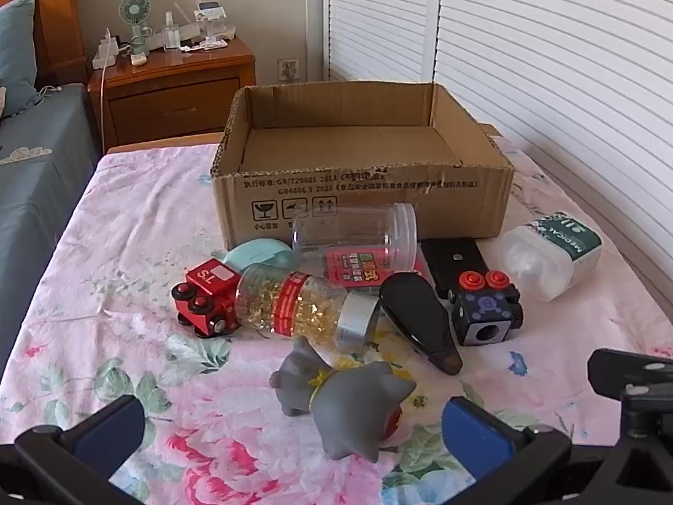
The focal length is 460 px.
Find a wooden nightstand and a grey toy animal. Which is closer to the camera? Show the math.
Wooden nightstand: pixel (178, 94), depth: about 116.3 cm
Grey toy animal: pixel (352, 404), depth: about 23.5 cm
Depths: 23.5 < 116.3
Closer: grey toy animal
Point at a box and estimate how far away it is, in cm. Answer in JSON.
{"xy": [318, 146], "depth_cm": 51.5}
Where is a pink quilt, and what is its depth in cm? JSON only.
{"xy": [219, 454], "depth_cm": 25.7}
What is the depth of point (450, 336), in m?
0.30
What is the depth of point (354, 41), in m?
1.26
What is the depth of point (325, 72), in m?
1.57
